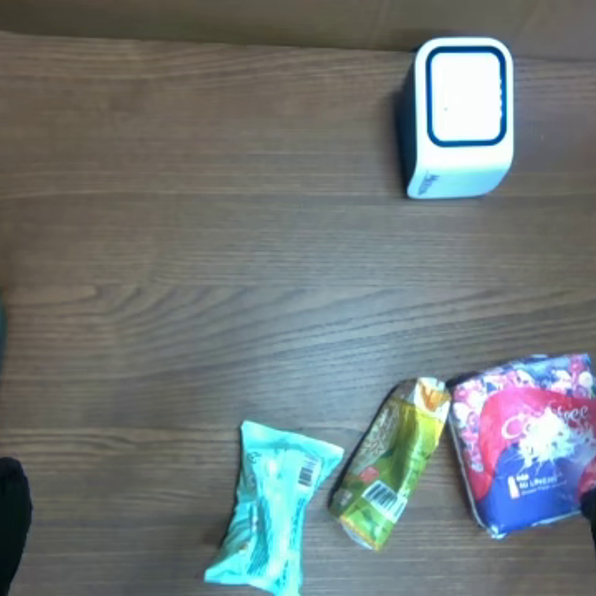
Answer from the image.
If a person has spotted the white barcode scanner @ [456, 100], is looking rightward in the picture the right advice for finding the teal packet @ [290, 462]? no
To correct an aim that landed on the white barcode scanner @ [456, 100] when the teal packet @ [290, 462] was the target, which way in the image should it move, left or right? left
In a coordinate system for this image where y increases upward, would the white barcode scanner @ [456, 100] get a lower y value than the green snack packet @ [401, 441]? no
